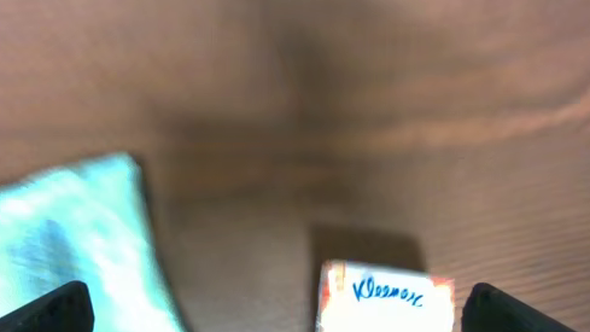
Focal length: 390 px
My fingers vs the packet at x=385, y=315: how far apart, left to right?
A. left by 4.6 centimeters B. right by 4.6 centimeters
B. right by 4.6 centimeters
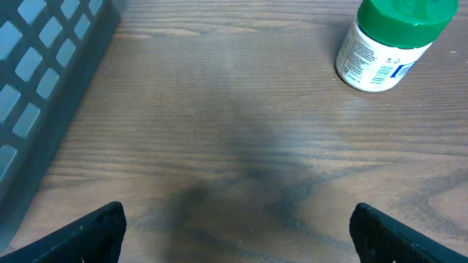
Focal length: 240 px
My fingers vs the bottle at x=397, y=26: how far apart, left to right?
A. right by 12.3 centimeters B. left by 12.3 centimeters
A. right by 12.3 centimeters
